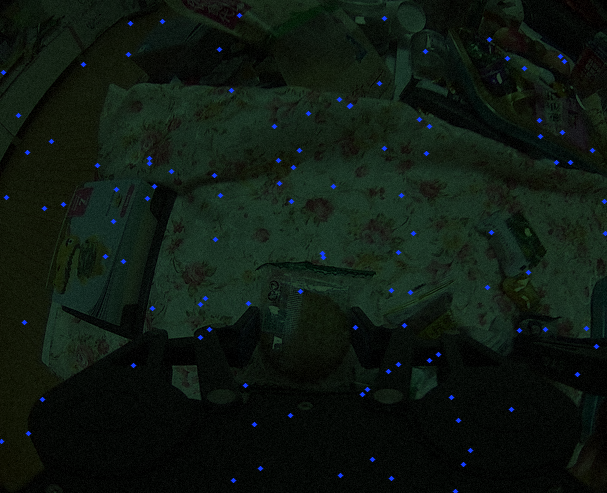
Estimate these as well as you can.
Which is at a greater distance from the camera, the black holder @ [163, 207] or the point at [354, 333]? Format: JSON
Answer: {"result": "black holder @ [163, 207]"}
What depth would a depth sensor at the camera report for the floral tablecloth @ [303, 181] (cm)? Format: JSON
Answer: {"result_cm": 26.2}
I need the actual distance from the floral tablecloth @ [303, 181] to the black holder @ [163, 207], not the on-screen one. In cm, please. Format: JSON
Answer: {"result_cm": 14.0}
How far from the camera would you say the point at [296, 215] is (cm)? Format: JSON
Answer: {"result_cm": 25.0}
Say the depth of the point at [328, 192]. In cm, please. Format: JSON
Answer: {"result_cm": 25.7}
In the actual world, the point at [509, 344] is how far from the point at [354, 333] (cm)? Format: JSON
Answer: {"result_cm": 16.3}
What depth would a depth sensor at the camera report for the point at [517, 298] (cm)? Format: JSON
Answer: {"result_cm": 20.1}
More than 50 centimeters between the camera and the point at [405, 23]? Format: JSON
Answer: {"result": false}
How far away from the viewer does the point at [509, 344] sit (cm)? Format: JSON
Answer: {"result_cm": 18.2}
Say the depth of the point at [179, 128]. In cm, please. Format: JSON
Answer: {"result_cm": 22.8}
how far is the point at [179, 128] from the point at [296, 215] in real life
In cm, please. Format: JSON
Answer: {"result_cm": 13.8}
